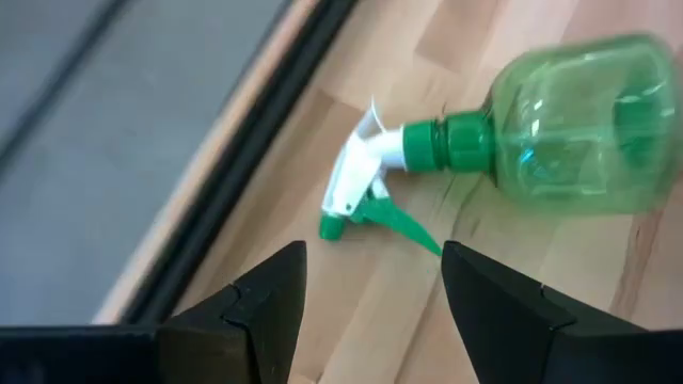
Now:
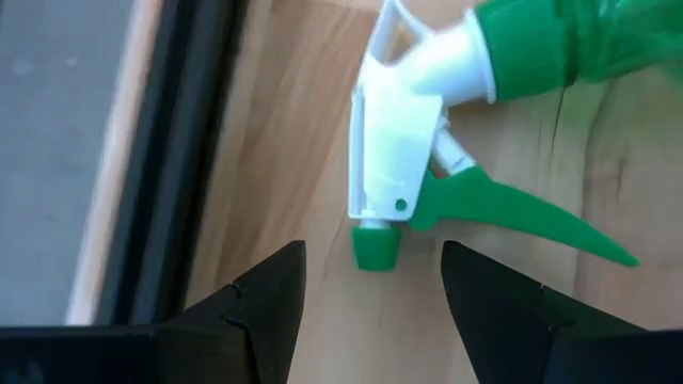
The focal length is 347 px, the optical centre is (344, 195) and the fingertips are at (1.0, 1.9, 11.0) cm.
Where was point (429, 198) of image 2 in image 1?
[362, 207]
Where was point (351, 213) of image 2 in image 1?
[323, 206]
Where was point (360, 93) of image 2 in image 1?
[345, 150]
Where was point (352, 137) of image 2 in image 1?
[335, 169]
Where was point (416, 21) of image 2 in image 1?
[380, 124]
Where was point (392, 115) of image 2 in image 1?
[357, 164]
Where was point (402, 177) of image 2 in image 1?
[352, 194]
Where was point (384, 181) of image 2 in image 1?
[343, 193]
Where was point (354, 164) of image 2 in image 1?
[332, 182]
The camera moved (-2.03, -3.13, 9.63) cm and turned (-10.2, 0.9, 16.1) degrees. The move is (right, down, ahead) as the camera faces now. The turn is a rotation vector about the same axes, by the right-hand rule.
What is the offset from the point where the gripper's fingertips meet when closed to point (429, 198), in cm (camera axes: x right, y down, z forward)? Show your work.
Same point in image 1: (362, 207)
Lens distortion: small
Corrected for the turn = (362, 207) rotated by (10.2, -0.9, -16.1) degrees = (351, 141)
Disparity in x = 351 − 429 = -78 px
Pixels from centre = 351 − 344 = 7 px
Depth = (focal length × move right − pixels from centre × move ahead) ÷ disparity = (347 × (-2.03) − 7 × 9.63) ÷ (-78) = (-704.41 − 67.41) ÷ (-78) = -771.82 ÷ (-78) = 9.9 cm
Right of the camera = (x − centre x) × depth ÷ focal length = (429 − 344) × 9.9 ÷ 347 = 2.4 cm
Down from the camera = (y − centre y) × depth ÷ focal length = (198 − 195) × 9.9 ÷ 347 = 0.1 cm
Offset = (right, down, depth) − fingertips = (2.4, 0.1, 9.9) − (1.0, 1.9, 11.0) = (1.4, -1.8, -1.1) cm
Is that point where the fingertips would close? no
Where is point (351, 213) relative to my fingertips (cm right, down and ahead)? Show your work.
Same point in image 1: (323, 206)
Lens distortion: small
Corrected for the turn = (323, 206) rotated by (10.2, -0.9, -16.1) degrees = (313, 151)
Disparity in y = 151 − 213 = -62 px
Pixels from centre = 151 − 195 = -44 px
Depth = (focal length × move down − pixels from centre × move ahead) ÷ disparity = (347 × (-3.13) − (-44) × 9.63) ÷ (-62) = (-1086.11 − (-423.72)) ÷ (-62) = -662.39 ÷ (-62) = 10.7 cm
Right of the camera = (x − centre x) × depth ÷ focal length = (351 − 344) × 10.7 ÷ 347 = 0.2 cm
Down from the camera = (y − centre y) × depth ÷ focal length = (213 − 195) × 10.7 ÷ 347 = 0.6 cm
Offset = (right, down, depth) − fingertips = (0.2, 0.6, 10.7) − (1.0, 1.9, 11.0) = (-0.8, -1.3, -0.3) cm
Is that point where the fingertips would close? maybe
